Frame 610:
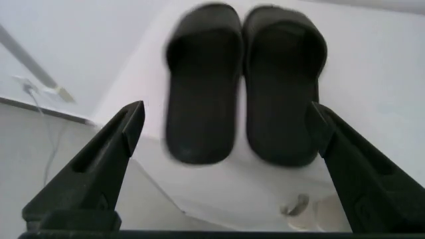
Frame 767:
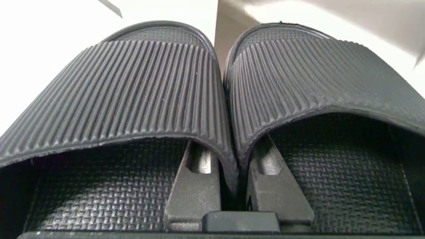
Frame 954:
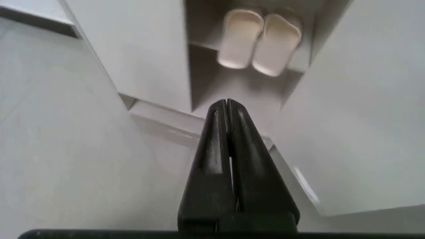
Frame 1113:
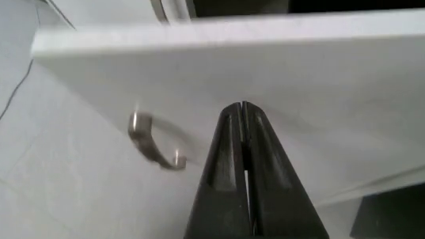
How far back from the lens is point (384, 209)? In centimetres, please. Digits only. 69
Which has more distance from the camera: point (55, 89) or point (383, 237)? point (55, 89)
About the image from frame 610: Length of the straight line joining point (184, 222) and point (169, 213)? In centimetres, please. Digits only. 7
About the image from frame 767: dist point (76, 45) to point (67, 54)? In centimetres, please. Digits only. 6
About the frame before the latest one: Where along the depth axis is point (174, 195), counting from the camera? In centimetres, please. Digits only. 68
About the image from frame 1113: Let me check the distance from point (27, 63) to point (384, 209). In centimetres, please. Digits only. 140
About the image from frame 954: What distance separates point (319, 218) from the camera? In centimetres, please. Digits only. 66
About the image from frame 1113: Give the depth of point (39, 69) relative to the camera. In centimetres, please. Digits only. 109
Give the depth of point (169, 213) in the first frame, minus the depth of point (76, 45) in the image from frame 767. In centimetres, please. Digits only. -16
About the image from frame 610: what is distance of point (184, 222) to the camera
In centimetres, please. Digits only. 89
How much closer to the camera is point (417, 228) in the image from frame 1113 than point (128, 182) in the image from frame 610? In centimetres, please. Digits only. 41
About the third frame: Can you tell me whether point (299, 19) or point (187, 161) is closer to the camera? point (299, 19)
